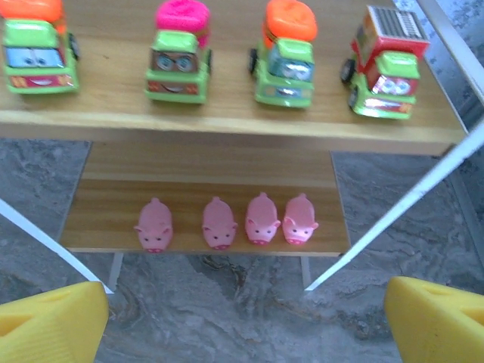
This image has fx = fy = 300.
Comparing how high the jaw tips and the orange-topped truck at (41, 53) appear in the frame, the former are lower.
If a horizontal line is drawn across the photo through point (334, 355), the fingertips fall above it.
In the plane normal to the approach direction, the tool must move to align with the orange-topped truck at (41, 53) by 3.6 in to the left and 2.7 in up.
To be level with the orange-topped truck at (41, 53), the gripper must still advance 3.0 in.
